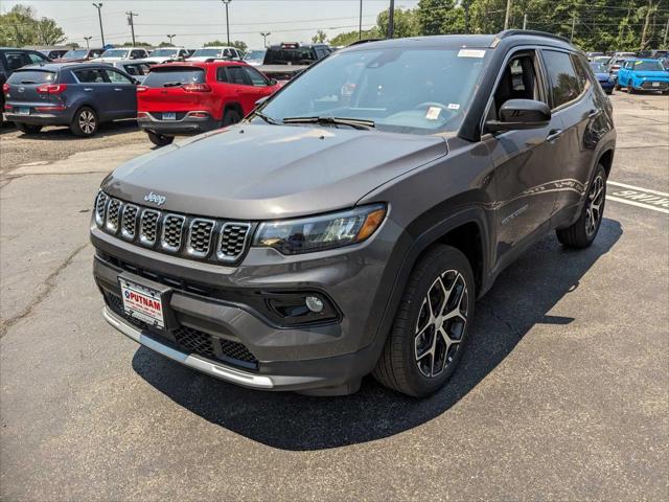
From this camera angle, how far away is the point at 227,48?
2692cm

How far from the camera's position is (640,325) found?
371 centimetres

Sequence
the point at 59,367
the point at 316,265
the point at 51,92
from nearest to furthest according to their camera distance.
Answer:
1. the point at 316,265
2. the point at 59,367
3. the point at 51,92

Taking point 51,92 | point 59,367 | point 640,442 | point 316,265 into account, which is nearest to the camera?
point 316,265

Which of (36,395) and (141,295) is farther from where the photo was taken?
(36,395)

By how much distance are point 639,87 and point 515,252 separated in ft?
90.7

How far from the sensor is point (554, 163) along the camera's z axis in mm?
3922

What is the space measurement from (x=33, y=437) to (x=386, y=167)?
2.13m

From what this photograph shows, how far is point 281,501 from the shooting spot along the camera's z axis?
7.43 feet

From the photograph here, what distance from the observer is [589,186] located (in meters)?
4.74

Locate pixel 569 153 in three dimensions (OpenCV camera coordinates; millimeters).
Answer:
(1775, -739, 4180)

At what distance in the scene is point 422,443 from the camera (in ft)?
8.49

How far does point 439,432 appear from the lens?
2658 millimetres

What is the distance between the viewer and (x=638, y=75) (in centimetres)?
2630

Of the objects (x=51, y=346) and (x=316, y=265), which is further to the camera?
(x=51, y=346)

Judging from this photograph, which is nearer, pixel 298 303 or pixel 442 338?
pixel 298 303

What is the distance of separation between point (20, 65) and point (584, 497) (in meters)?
16.2

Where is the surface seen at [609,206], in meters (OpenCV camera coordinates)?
(3.36, -0.54, 6.75)

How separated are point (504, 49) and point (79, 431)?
10.5 feet

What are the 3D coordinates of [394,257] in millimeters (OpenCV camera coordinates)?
(253, 29, 2330)

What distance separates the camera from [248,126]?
3.55 metres

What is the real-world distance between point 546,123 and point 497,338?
1.35 meters

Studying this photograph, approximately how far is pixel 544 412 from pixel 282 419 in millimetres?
1324
